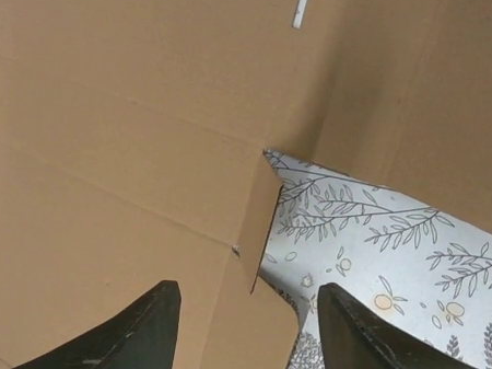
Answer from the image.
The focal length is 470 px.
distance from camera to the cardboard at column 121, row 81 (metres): 0.284
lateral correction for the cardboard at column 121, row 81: left
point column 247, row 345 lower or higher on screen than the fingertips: lower
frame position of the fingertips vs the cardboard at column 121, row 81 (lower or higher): lower
